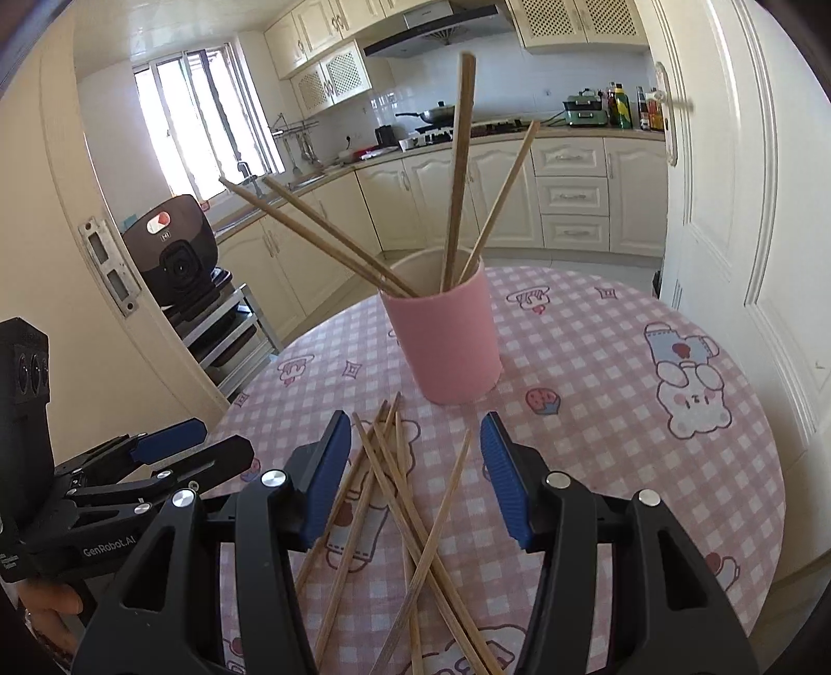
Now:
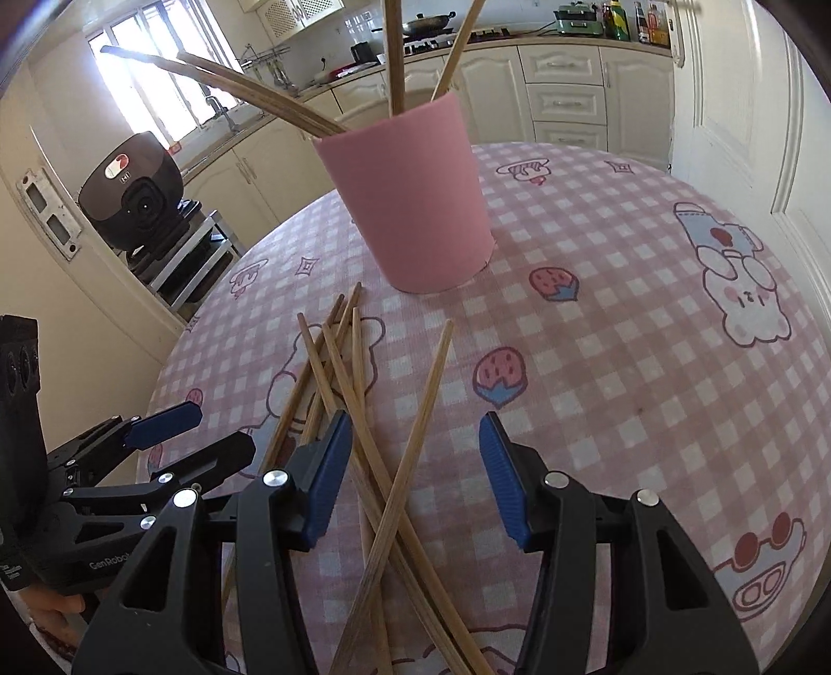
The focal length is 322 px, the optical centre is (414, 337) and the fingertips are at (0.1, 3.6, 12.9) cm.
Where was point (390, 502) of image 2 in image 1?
[428, 544]
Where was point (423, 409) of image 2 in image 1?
[451, 486]
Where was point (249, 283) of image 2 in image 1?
[298, 375]
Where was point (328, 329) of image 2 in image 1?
[377, 426]
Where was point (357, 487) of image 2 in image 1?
[403, 535]
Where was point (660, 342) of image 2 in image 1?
[615, 441]
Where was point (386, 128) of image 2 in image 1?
[436, 301]
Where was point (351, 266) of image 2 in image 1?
[391, 376]
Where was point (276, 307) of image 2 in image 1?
[327, 401]
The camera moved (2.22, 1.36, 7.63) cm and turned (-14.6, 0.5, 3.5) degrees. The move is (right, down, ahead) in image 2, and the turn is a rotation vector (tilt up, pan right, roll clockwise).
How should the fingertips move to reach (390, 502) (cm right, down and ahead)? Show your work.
In image 1: (428, 544)
Lens distortion: too large to triangulate
Estimated depth ≈ 11.4 cm
Right of the camera ≈ -0.9 cm
Down from the camera ≈ 6.5 cm
Offset = (right, down, depth) − fingertips = (-0.9, 6.5, 11.4) − (0.1, 3.6, 12.9) = (-1.0, 2.9, -1.5) cm
Would closing now pinch that exact spot? no
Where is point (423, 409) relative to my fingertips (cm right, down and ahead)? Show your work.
In image 1: (451, 486)
Lens distortion: too large to triangulate
Estimated depth ≈ 13.9 cm
Right of the camera = (x − centre x) × depth ÷ focal length = (423 − 414) × 13.9 ÷ 322 = 0.4 cm
Down from the camera = (y − centre y) × depth ÷ focal length = (409 − 337) × 13.9 ÷ 322 = 3.1 cm
Offset = (right, down, depth) − fingertips = (0.4, 3.1, 13.9) − (0.1, 3.6, 12.9) = (0.3, -0.5, 1.0) cm
Would closing now pinch that exact spot? maybe
